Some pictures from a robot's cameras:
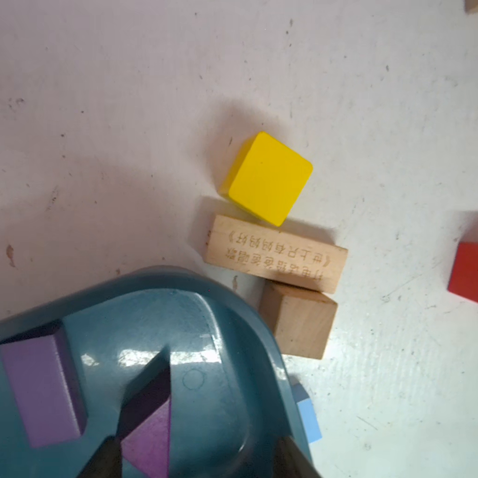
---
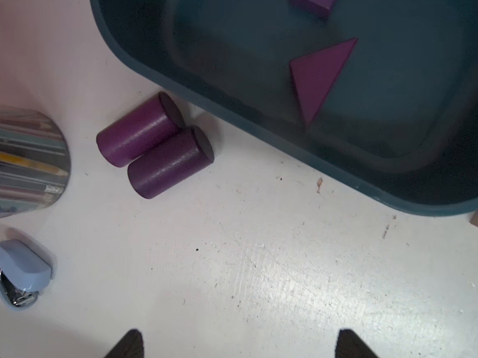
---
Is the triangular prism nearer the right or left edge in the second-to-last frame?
Left
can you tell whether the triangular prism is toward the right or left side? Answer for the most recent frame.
Right
